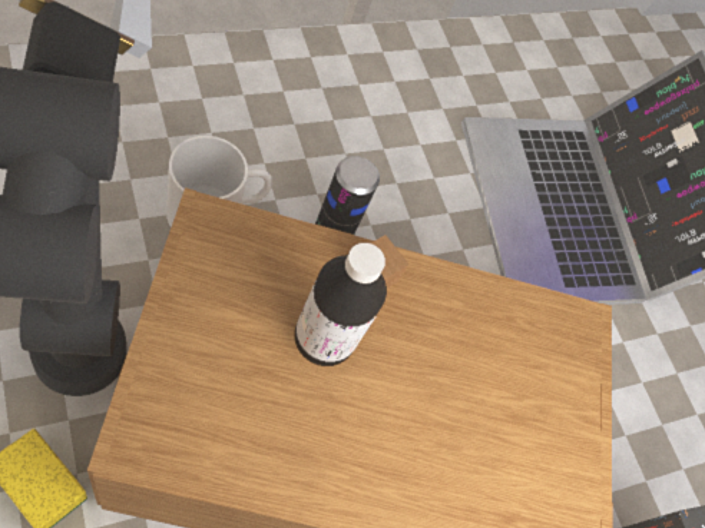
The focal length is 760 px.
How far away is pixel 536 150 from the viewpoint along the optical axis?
113.1 cm

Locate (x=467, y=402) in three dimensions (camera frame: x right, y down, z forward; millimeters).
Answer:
(115, 139, 756)

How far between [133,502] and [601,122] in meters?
0.861

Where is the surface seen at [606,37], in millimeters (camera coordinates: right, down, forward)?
(437, -388, 1310)

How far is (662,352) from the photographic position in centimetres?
103.1

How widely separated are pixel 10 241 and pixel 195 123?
0.521 metres

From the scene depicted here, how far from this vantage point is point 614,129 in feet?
3.759

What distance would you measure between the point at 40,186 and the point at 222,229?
25.4 centimetres

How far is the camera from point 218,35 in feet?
3.630

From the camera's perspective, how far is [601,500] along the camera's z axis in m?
0.741

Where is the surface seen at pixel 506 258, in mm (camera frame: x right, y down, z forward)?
(208, -8, 1028)

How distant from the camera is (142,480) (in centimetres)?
65.0

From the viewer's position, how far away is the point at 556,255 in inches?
41.31

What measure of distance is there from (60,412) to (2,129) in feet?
1.245

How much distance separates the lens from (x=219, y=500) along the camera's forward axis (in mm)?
657

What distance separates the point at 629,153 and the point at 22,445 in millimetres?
890

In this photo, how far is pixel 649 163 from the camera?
1092mm
